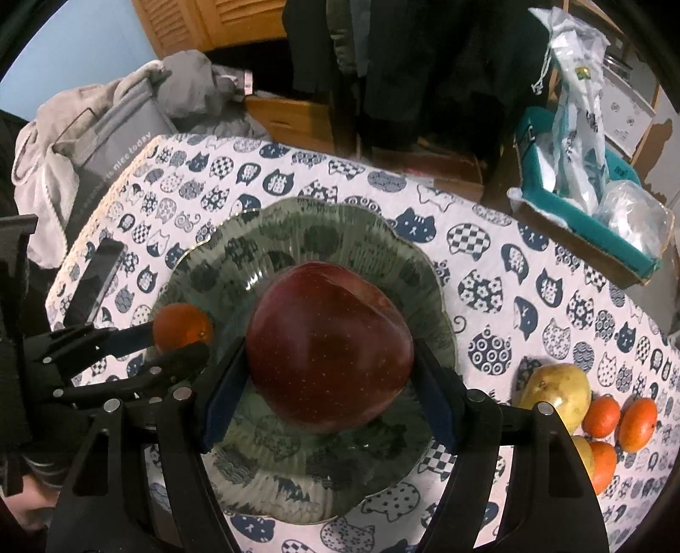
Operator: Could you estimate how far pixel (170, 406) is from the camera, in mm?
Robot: About 63 millimeters from the camera.
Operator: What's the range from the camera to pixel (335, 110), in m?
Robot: 0.599 meters, roughly.
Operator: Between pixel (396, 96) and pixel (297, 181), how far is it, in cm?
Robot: Just about 25.3 centimeters.
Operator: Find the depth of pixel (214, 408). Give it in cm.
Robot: 6.9 centimeters or so.
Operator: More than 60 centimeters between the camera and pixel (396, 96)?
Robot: No.
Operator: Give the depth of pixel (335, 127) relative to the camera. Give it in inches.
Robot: Somewhere near 25.3 inches.
